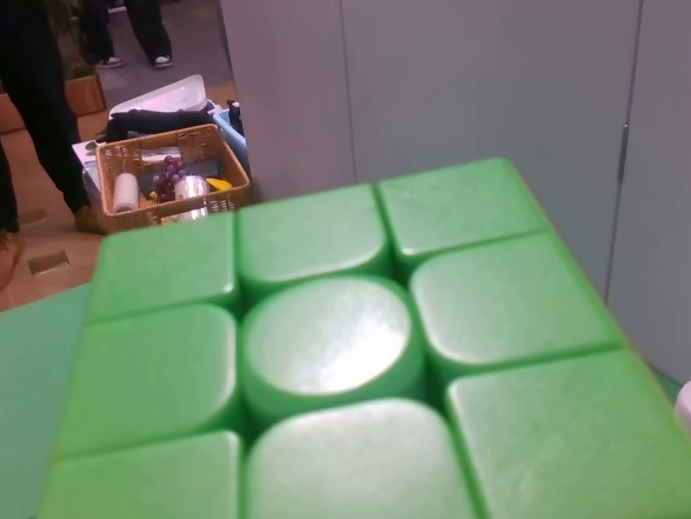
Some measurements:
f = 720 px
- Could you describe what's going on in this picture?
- A green puzzle cube with a rounded centre piece fills the foreground, seen up close and slightly blurry. Behind it are plain grey panels, and to the left a brown woven basket holds various items, including what look like grapes. The legs of people in dark trousers can be seen at the upper left.
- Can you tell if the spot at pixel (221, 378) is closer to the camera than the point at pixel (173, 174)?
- yep
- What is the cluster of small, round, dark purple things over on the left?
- It looks like a bunch of grapes, possibly artificial ones.
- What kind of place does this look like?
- It looks like an indoor space with a tiled brownish floor and plain grey wall panels.
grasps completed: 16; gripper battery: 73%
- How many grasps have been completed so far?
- 16 grasps have been completed.
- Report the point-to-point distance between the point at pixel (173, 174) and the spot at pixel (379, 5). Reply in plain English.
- Somewhere around 74 centimeters.
